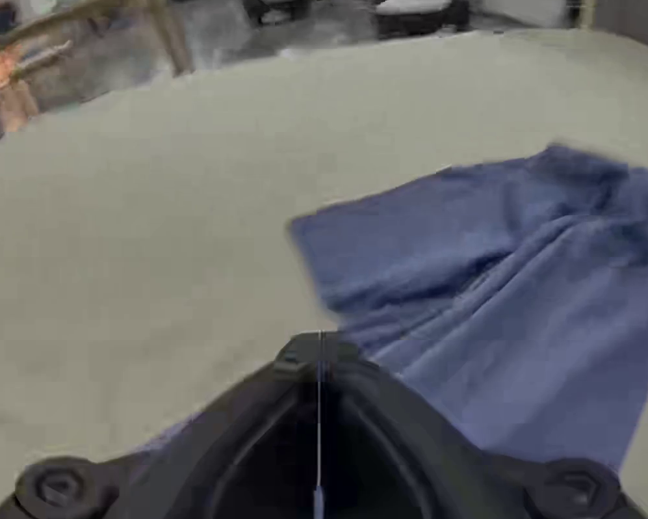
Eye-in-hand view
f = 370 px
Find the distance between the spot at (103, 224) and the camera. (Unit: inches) 15.5 in
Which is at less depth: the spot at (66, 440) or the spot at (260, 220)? the spot at (66, 440)
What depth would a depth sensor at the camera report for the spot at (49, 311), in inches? 12.2 in
